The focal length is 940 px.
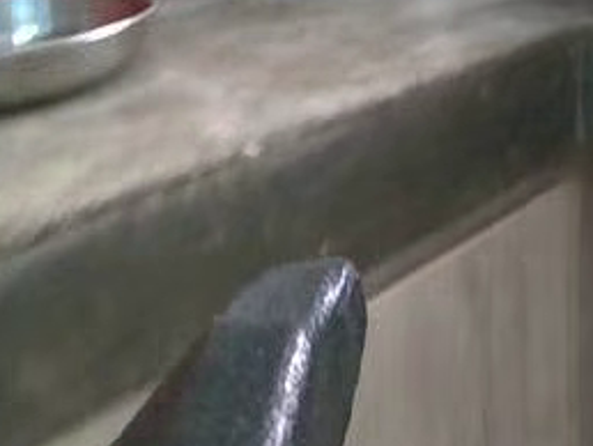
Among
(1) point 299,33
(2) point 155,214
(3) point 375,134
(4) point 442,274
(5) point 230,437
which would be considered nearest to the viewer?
(5) point 230,437

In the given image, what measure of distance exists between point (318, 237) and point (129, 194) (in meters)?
0.088

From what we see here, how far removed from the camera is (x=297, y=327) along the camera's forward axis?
8.1cm

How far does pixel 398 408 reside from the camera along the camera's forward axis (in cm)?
46.0

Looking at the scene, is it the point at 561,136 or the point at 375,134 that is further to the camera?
the point at 561,136

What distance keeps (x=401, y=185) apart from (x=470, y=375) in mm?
135

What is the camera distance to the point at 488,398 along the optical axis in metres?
0.515

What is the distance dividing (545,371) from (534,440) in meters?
0.046

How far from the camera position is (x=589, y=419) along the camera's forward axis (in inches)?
23.76

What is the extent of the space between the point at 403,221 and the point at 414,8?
180 millimetres

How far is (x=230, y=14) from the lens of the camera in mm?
585

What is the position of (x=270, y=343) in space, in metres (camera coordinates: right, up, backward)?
(-0.002, -0.010, -0.078)

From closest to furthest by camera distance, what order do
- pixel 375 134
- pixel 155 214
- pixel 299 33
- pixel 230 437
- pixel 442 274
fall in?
1. pixel 230 437
2. pixel 155 214
3. pixel 375 134
4. pixel 442 274
5. pixel 299 33

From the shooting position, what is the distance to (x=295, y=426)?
0.227 ft

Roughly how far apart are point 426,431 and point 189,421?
430mm

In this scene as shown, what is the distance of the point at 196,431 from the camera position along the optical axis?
69 millimetres

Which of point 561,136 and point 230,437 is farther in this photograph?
point 561,136

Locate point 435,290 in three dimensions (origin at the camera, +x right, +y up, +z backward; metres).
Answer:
(0.068, -0.033, -0.453)

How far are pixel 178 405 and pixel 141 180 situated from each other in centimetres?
27.0

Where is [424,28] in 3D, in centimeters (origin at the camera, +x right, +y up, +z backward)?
(6.9, 10.6, -50.3)

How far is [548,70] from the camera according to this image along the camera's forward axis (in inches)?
18.51

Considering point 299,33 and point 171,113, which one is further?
point 299,33

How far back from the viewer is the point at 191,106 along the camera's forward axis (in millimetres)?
413
